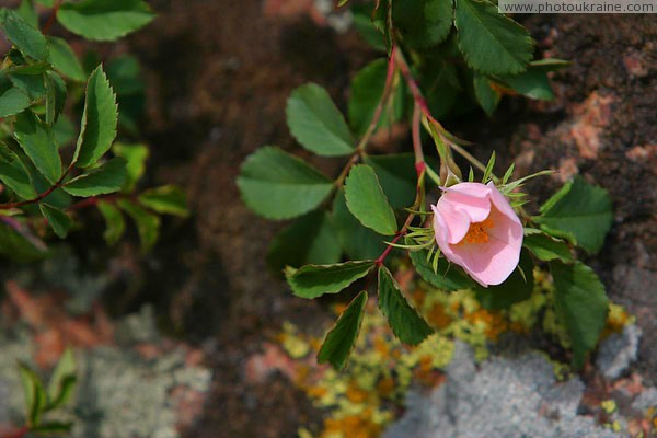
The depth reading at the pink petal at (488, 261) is 11.0 in.
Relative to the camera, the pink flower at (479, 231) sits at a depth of 11.0 in.
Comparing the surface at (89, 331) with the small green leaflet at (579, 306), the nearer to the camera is the small green leaflet at (579, 306).
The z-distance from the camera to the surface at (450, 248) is 10.8 in.
